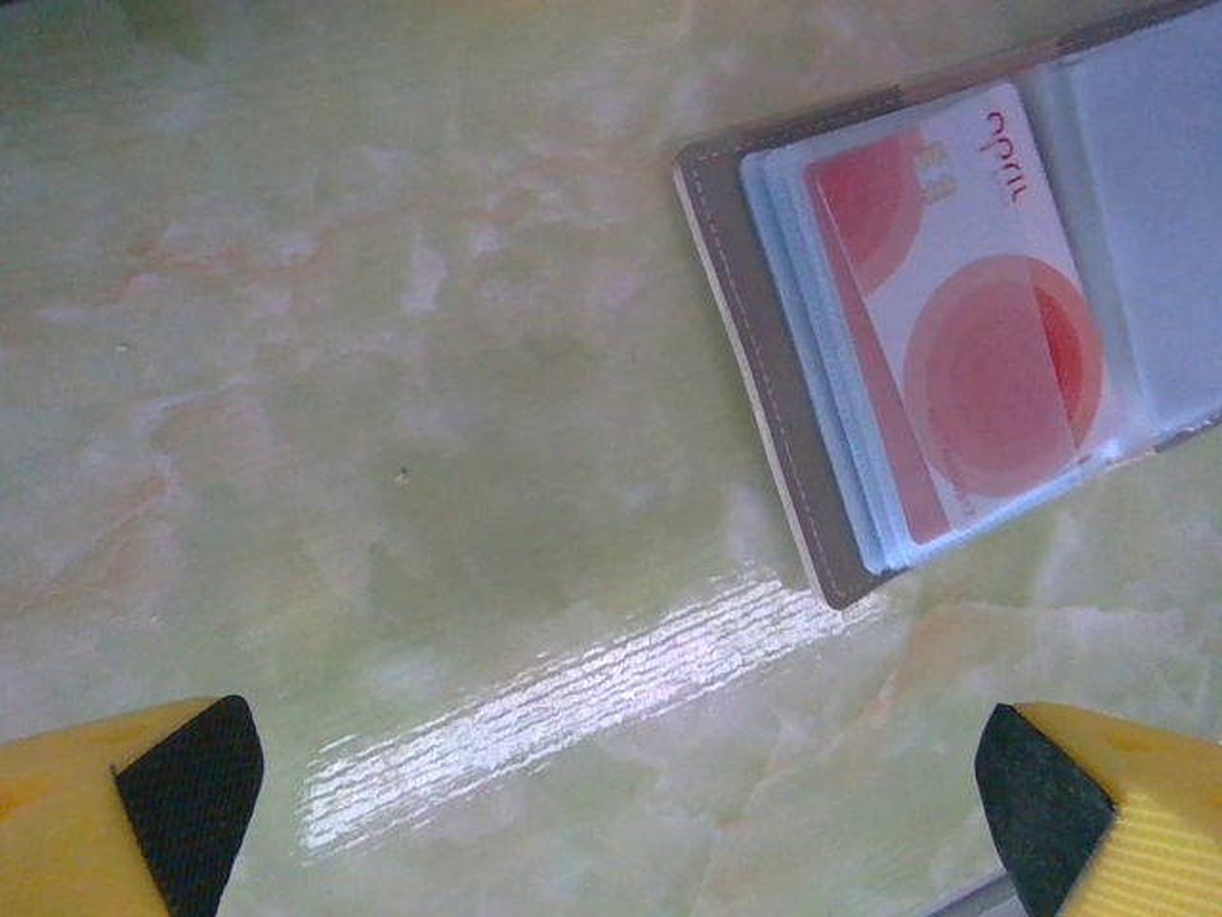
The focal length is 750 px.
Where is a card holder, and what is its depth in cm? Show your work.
Pixel: (1117, 96)
Edges: (943, 75), (1078, 481)
Apparent size = √((1078 − 943)² + (481 − 75)²) = 428 px
Physical size ≈ 10.0 cm
Depth = focal length × physical size ÷ apparent size = 750 × 10.0 ÷ 428 = 17.5 cm
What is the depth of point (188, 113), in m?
0.136
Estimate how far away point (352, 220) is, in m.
0.144
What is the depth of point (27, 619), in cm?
13.6
